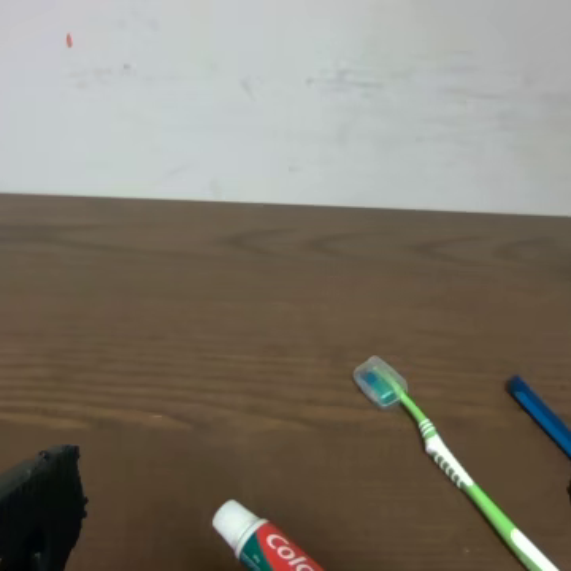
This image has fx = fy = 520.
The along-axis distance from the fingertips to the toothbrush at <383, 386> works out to 21 centimetres.
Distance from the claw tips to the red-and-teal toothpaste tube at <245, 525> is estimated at 17 centimetres.
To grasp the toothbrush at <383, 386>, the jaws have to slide right.
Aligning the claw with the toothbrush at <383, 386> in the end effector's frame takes 4 centimetres right and 14 centimetres down.
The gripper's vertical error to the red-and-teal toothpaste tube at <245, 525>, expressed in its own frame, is 14 centimetres down.
